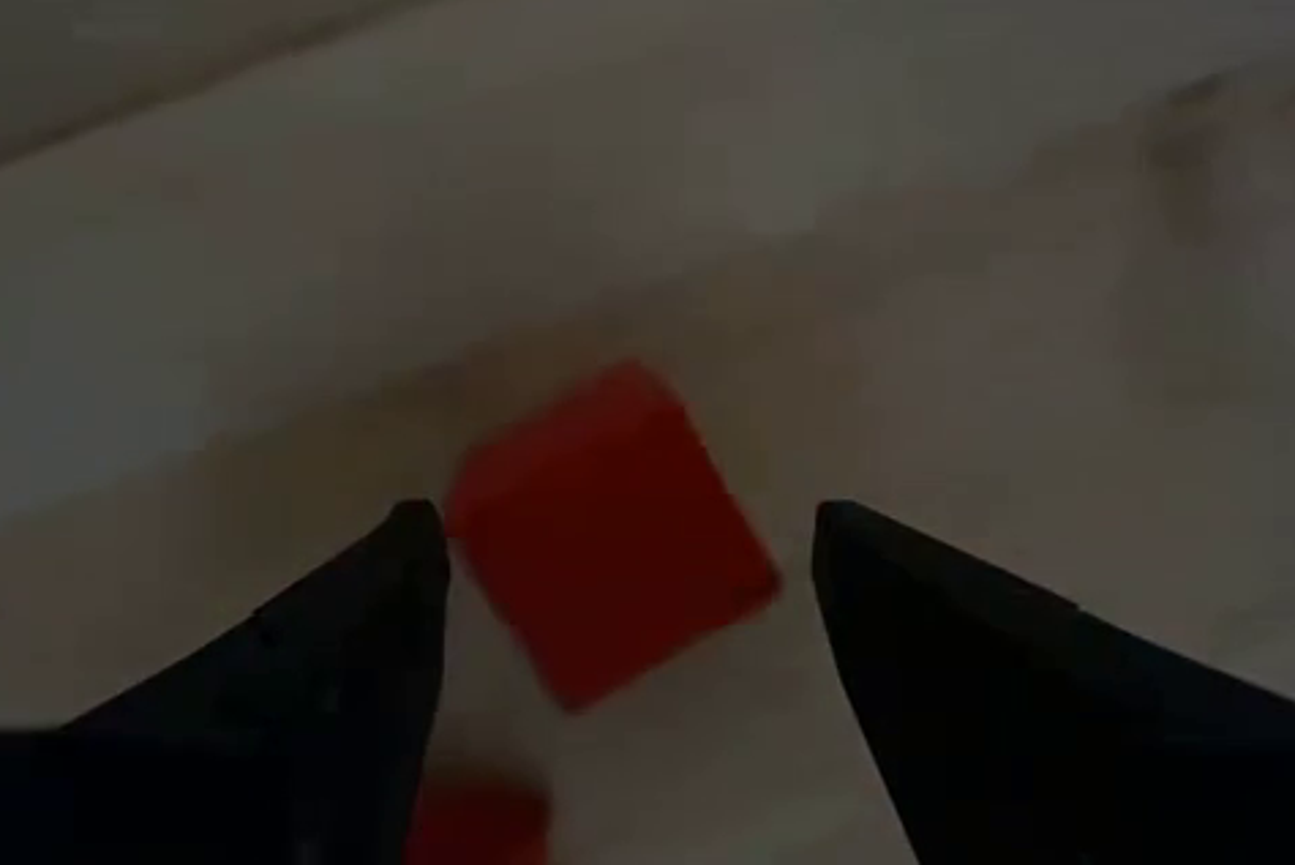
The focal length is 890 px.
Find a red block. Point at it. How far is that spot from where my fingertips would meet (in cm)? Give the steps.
Where the fingertips would meet: pixel (642, 537), depth ≈ 11.0 cm
Red block: pixel (609, 533), depth ≈ 10.7 cm
Ahead = object depth - fingertip depth = 10.7 - 11.0 = -0.3 cm
Right of the fingertips ≈ -0.4 cm
Down from the fingertips ≈ -0.1 cm
Total distance = √(ahead² + right² + down²) = √((-0.3)² + (-0.4)² + (-0.1)²) = 0.5 cm
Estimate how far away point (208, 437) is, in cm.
12.6
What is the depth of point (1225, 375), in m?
0.129
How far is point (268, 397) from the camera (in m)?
0.125
